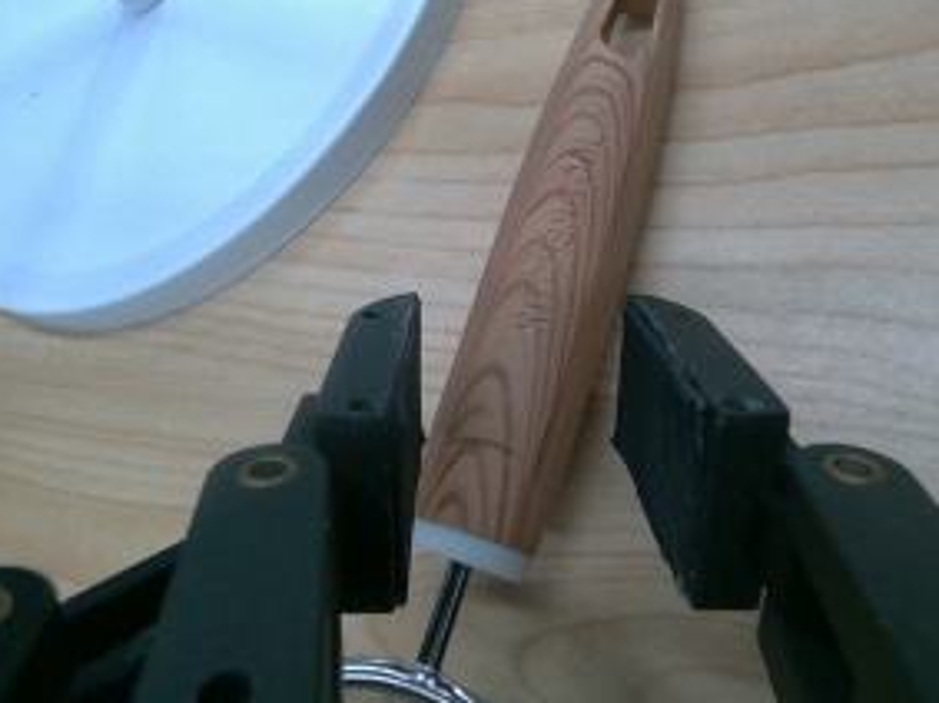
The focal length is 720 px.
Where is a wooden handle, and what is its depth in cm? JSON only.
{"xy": [545, 303], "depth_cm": 12.0}
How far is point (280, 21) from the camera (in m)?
0.187
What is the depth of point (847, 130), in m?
0.128
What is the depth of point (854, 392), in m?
0.115
